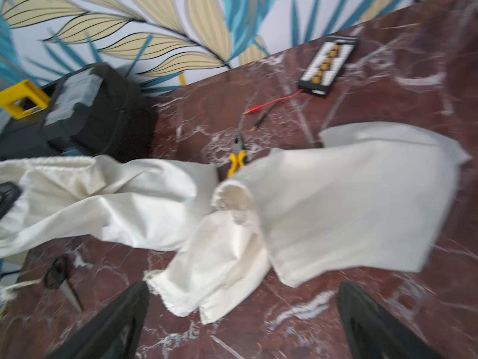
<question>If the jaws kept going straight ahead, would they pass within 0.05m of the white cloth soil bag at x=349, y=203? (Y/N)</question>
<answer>N.</answer>
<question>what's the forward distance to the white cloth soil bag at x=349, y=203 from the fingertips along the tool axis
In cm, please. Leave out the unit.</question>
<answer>10.9</answer>
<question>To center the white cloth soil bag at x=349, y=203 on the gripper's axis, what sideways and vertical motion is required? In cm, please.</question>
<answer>right: 10.7 and down: 2.7</answer>
